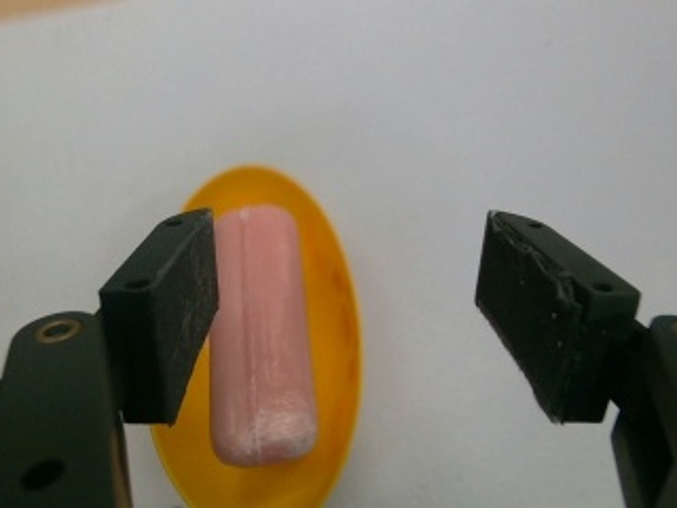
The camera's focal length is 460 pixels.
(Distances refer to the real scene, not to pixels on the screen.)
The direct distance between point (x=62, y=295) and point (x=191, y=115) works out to 4.7 inches.
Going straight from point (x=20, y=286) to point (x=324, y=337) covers 5.8 inches.
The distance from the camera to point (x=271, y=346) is 4.9 inches.
